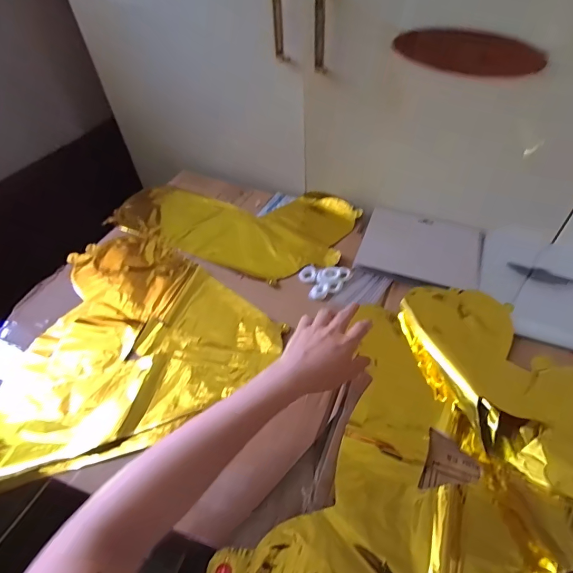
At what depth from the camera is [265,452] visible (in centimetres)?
41.9

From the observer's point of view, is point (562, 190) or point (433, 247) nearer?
point (562, 190)

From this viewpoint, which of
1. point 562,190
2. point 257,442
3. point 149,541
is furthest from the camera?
point 562,190

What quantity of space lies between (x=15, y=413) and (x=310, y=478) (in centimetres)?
36.3

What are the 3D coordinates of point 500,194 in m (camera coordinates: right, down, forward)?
(0.372, -0.157, 0.619)

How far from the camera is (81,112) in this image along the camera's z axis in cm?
98.2

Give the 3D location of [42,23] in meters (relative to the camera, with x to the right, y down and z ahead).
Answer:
(-0.479, -0.522, 0.879)

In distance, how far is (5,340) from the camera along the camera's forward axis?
564 mm

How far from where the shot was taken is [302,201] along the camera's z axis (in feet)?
2.47

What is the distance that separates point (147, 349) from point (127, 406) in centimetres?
8.1

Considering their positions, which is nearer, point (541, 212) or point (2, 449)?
point (2, 449)

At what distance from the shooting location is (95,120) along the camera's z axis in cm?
101.0

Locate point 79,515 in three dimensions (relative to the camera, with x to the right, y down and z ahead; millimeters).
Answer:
(-160, 182, 305)

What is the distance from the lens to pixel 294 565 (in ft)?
1.13

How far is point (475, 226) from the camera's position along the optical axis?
2.121 feet

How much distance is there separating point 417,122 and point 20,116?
2.640 ft

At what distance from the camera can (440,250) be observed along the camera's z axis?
676mm

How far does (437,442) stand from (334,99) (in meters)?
0.55

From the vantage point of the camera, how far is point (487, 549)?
13.17 inches

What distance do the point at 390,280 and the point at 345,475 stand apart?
31.0 centimetres

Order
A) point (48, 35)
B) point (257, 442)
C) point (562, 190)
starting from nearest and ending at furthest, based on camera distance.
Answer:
point (257, 442), point (562, 190), point (48, 35)

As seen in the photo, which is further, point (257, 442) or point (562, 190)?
point (562, 190)

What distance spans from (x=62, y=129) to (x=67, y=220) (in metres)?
0.21
